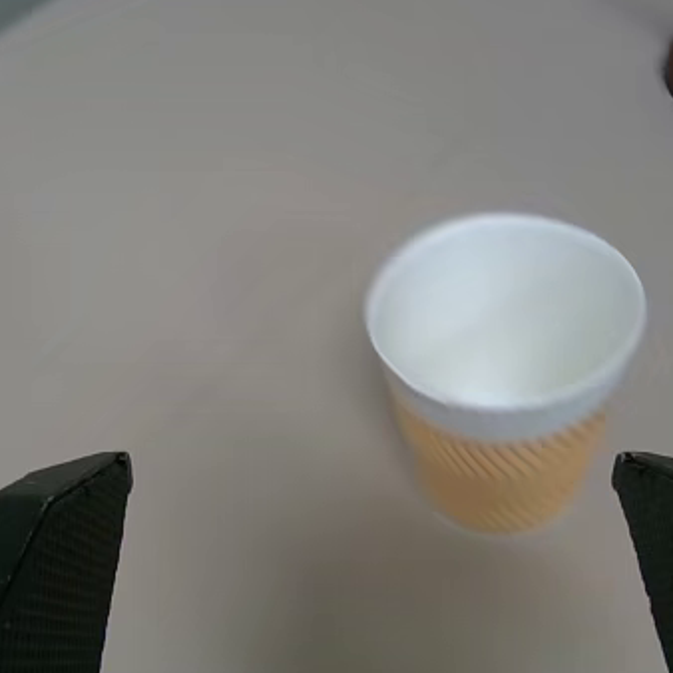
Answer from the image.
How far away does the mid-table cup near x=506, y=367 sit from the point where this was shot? ~9.4 inches
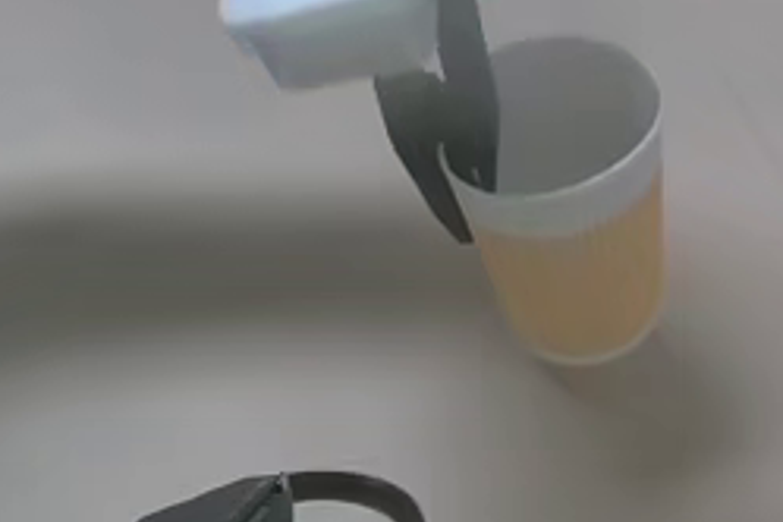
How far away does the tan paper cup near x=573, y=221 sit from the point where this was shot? ~13.9 inches
